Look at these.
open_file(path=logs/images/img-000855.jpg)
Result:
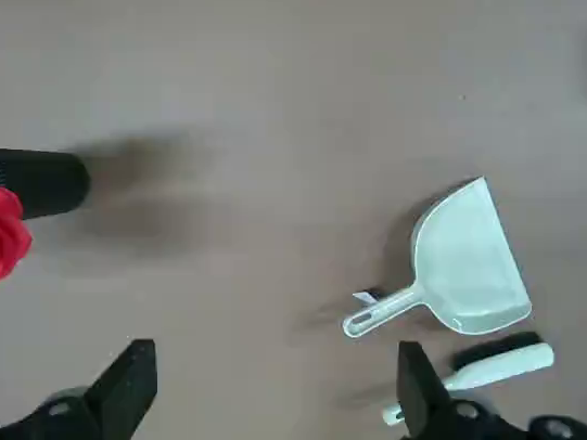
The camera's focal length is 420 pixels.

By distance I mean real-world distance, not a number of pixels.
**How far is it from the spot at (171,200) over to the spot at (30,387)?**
39.8 cm

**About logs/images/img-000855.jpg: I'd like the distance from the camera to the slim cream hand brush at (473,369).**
63.7 cm

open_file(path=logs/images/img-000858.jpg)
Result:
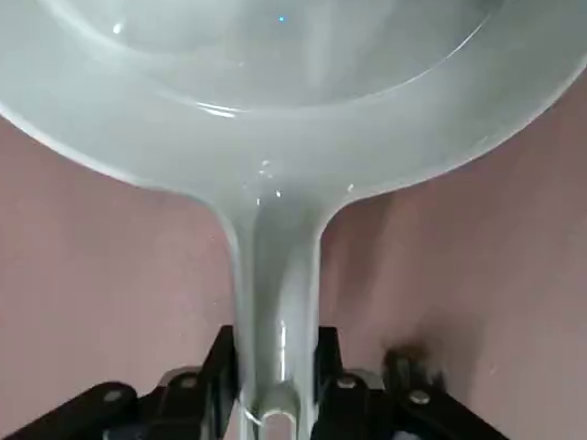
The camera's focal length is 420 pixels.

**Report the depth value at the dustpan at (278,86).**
17.8 cm

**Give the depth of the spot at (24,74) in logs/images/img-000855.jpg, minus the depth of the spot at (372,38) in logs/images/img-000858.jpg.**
48.0 cm

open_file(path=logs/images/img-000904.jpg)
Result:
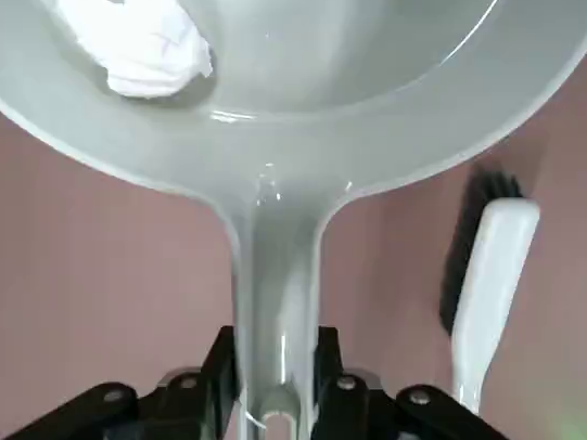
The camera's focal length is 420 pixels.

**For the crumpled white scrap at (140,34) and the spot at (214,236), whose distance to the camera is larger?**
the spot at (214,236)

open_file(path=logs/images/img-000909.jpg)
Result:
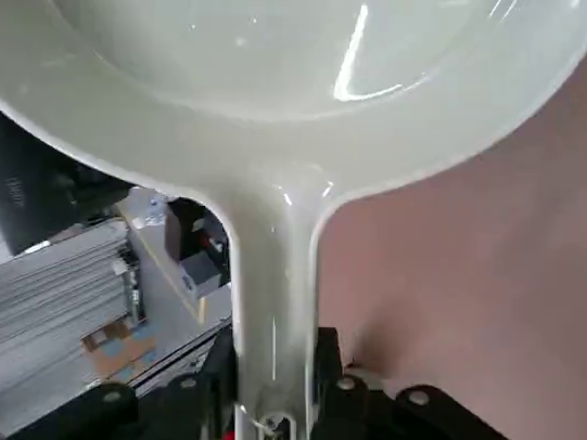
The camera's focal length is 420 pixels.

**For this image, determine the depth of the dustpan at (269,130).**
17.2 cm

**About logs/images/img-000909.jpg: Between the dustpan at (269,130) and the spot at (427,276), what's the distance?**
52.2 cm

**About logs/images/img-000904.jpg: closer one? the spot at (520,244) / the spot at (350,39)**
the spot at (350,39)

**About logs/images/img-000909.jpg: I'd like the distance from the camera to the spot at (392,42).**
16.6 cm

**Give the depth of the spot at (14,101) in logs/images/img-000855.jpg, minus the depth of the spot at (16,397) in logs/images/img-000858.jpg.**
40.3 cm

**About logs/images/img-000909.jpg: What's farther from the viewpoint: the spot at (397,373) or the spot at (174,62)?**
the spot at (397,373)

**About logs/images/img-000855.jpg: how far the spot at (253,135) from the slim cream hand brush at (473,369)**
49.2 cm

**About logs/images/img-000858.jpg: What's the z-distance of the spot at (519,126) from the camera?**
13.3 cm

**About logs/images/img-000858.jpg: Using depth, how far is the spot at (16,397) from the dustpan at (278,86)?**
23.9 cm

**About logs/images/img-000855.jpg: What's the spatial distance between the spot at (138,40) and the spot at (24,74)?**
18.6 cm

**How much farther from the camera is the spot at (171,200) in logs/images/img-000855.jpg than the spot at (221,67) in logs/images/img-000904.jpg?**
49.1 cm

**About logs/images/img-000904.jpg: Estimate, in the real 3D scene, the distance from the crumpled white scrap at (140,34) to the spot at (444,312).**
33.7 cm

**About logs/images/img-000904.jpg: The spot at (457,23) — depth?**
16.7 cm

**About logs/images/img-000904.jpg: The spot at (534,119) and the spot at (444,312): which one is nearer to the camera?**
the spot at (534,119)

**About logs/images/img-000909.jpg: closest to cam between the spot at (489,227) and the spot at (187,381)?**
the spot at (187,381)

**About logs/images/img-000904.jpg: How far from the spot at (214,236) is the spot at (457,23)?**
25.8 cm

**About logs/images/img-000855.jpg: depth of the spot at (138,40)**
64.1 cm

